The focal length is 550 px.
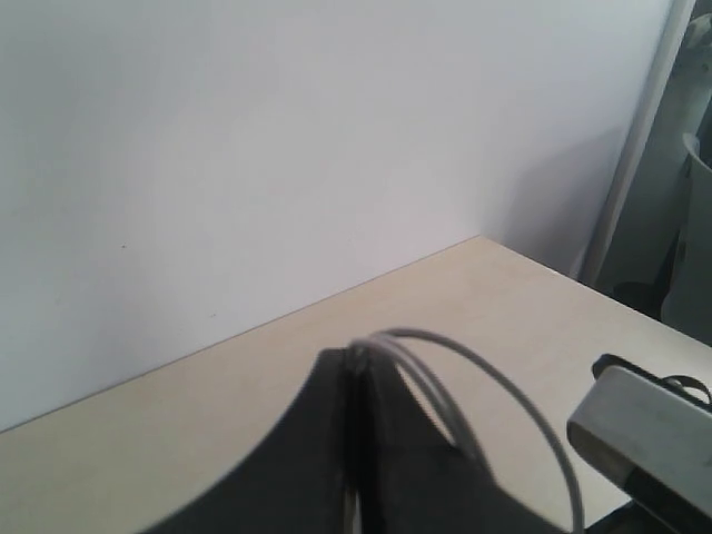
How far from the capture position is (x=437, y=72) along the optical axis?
2.397ft

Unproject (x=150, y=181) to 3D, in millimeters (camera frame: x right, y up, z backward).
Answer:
(-194, 58, -526)

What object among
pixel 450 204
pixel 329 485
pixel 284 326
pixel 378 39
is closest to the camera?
pixel 329 485

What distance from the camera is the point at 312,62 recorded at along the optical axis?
0.590 m

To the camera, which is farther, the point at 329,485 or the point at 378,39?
the point at 378,39

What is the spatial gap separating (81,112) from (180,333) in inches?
10.85

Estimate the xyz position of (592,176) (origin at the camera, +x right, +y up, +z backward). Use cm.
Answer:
(52.6, 14.6, -121.8)

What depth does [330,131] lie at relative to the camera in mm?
651

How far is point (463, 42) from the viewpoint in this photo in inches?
29.04

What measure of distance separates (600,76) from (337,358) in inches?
42.84

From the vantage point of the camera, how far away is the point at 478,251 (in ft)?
3.125

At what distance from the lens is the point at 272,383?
0.624m

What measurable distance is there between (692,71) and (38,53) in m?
1.430

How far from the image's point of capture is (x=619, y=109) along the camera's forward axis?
1.154 meters

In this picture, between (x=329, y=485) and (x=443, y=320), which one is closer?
(x=329, y=485)

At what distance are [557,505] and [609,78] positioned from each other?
0.840m

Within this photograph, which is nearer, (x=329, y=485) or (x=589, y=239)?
(x=329, y=485)

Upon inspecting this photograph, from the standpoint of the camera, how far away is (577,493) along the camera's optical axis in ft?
1.732

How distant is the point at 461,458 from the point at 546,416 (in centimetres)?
59.9

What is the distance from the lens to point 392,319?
752mm

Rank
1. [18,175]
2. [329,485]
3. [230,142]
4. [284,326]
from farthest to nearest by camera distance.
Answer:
[284,326] → [230,142] → [18,175] → [329,485]

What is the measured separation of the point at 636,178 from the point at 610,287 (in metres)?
0.439

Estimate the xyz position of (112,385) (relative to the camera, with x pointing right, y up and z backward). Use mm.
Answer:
(-262, -155, -600)
